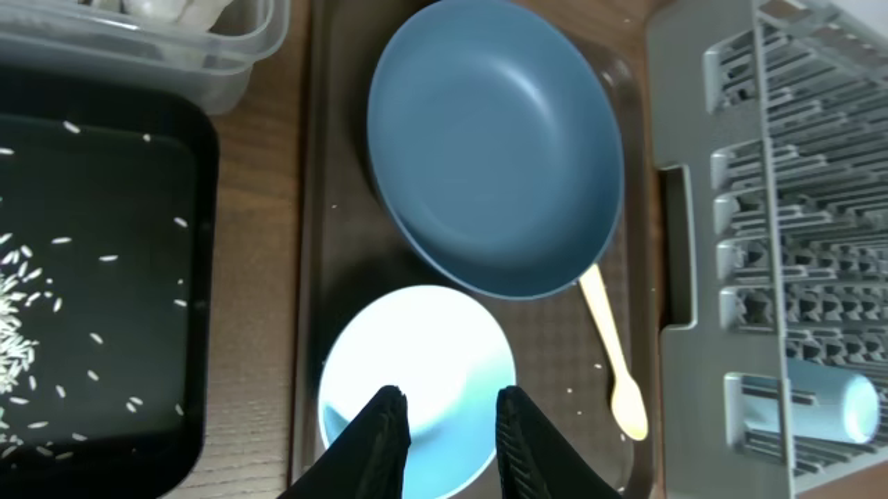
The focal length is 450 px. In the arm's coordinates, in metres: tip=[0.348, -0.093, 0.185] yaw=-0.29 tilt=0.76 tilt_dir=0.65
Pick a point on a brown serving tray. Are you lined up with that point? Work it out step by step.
Brown serving tray: at (358, 264)
Where the gripper would land, going straight down: (282, 345)
Gap right in the image ≈ 0.043 m
Gap up in the image ≈ 0.051 m
Image right, in the arm's axes = (cos(yaw), sin(yaw)) = (cos(-0.29), sin(-0.29)) = (0.958, -0.286)
Image up, in the arm's axes = (-sin(yaw), cos(yaw)) = (0.286, 0.958)
Move = gap right · image right + gap up · image up = 0.043 · (0.958, -0.286) + 0.051 · (0.286, 0.958) = (0.056, 0.037) m
New position = tip + move = (0.348, -0.093) + (0.056, 0.037) = (0.404, -0.056) m
Length of the move = √(0.056² + 0.037²) = 0.067 m
Lined up (within 0.02 m)? 0.067 ≥ 0.02, so no
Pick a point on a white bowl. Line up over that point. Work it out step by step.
White bowl: at (423, 344)
Where the gripper would land, going straight down: (282, 345)
Gap right in the image ≈ 0.085 m
Gap up in the image ≈ 0.000 m
Image right, in the arm's axes = (cos(yaw), sin(yaw)) = (cos(-0.29), sin(-0.29)) = (0.958, -0.286)
Image up, in the arm's axes = (-sin(yaw), cos(yaw)) = (0.286, 0.958)
Move = gap right · image right + gap up · image up = 0.085 · (0.958, -0.286) + 0.000 · (0.286, 0.958) = (0.081, -0.024) m
New position = tip + move = (0.348, -0.093) + (0.081, -0.024) = (0.429, -0.117) m
Length of the move = √(0.081² + (-0.024)²) = 0.084 m
Lined up already (within 0.02 m)? 0.084 ≥ 0.02, so no
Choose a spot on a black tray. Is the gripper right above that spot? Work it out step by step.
Black tray: at (100, 185)
Where the gripper would land, going straight down: (282, 345)
Gap right in the image ≈ -0.094 m
Gap up in the image ≈ 0.083 m
Image right, in the arm's axes = (cos(yaw), sin(yaw)) = (cos(-0.29), sin(-0.29)) = (0.958, -0.286)
Image up, in the arm's axes = (-sin(yaw), cos(yaw)) = (0.286, 0.958)
Move = gap right · image right + gap up · image up = -0.094 · (0.958, -0.286) + 0.083 · (0.286, 0.958) = (-0.066, 0.106) m
New position = tip + move = (0.348, -0.093) + (-0.066, 0.106) = (0.282, 0.013) m
Length of the move = √((-0.066)² + 0.106²) = 0.125 m
Lined up (within 0.02 m)? 0.125 ≥ 0.02, so no
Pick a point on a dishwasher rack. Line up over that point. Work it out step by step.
Dishwasher rack: at (756, 160)
Where the gripper would land, going straight down: (282, 345)
Gap right in the image ≈ 0.340 m
Gap up in the image ≈ 0.145 m
Image right, in the arm's axes = (cos(yaw), sin(yaw)) = (cos(-0.29), sin(-0.29)) = (0.958, -0.286)
Image up, in the arm's axes = (-sin(yaw), cos(yaw)) = (0.286, 0.958)
Move = gap right · image right + gap up · image up = 0.340 · (0.958, -0.286) + 0.145 · (0.286, 0.958) = (0.367, 0.042) m
New position = tip + move = (0.348, -0.093) + (0.367, 0.042) = (0.715, -0.051) m
Length of the move = √(0.367² + 0.042²) = 0.369 m
Lined up already (within 0.02 m)? 0.369 ≥ 0.02, so no
